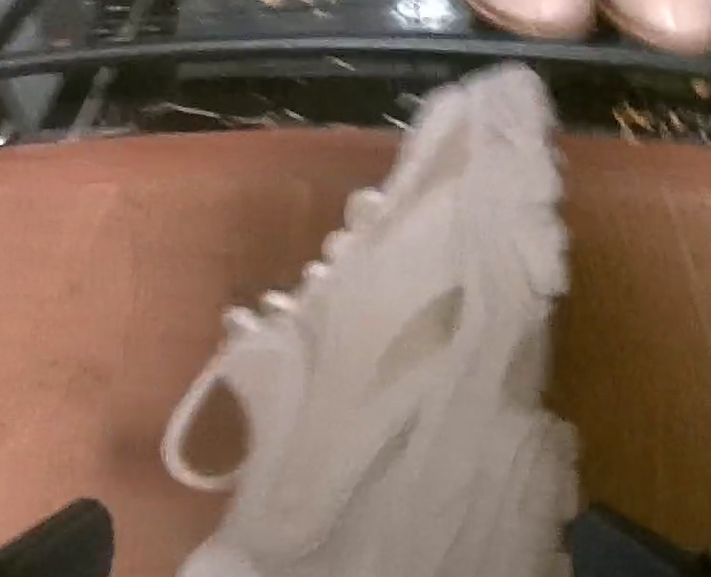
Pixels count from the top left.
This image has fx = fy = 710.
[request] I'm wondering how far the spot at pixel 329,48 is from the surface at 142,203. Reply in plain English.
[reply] The distance is about 0.124 m.
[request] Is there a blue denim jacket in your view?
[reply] No, there isn't.
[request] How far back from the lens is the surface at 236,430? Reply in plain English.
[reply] 0.270 m or so.
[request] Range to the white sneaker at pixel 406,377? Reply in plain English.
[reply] About 0.184 m.
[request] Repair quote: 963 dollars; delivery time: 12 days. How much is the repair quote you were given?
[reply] 963 dollars
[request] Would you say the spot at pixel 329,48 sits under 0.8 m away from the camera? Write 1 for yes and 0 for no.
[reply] 1
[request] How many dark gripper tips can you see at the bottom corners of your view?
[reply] Two
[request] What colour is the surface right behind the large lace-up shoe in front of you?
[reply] Orange-brown
